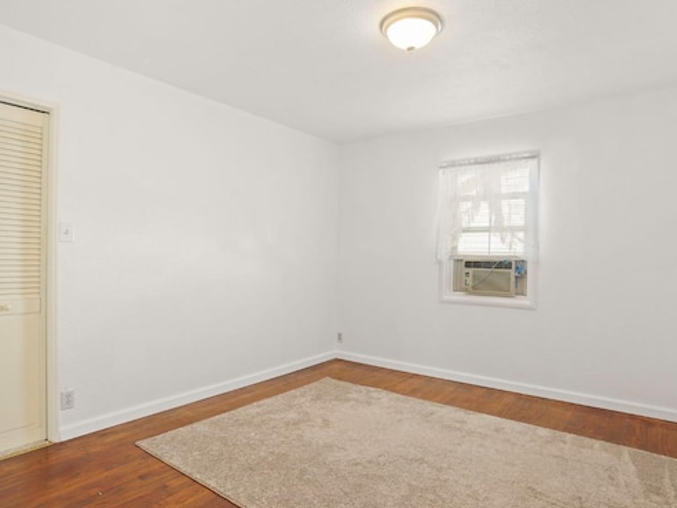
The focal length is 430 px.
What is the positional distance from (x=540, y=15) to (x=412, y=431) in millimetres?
2776

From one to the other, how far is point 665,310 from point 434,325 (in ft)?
6.60

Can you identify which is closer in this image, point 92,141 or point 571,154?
point 92,141

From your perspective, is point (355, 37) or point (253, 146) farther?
point (253, 146)

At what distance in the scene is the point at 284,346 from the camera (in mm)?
4680

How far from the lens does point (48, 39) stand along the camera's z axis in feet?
9.22

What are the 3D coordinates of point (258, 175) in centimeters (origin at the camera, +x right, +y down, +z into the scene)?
(-80, -79, 435)

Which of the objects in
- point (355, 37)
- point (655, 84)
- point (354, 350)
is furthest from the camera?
point (354, 350)

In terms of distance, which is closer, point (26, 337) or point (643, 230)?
point (26, 337)

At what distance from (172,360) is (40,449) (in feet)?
3.41

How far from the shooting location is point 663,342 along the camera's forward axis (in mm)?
3417

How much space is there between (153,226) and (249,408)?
1.66 m

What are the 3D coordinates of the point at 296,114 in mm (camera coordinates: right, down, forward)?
(-412, -1372, 4271)

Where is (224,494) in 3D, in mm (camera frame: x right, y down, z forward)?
(-598, 1270, 2316)

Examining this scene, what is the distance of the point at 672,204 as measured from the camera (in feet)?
11.1

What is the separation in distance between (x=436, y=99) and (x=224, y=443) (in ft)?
10.5

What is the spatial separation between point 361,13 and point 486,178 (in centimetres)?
240

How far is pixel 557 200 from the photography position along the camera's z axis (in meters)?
3.90

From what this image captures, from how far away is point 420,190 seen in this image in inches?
187

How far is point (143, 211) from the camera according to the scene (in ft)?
11.2

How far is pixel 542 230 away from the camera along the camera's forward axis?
397 centimetres

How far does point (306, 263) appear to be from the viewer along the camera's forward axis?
4964mm

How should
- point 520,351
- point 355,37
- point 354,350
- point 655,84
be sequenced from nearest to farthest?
point 355,37, point 655,84, point 520,351, point 354,350
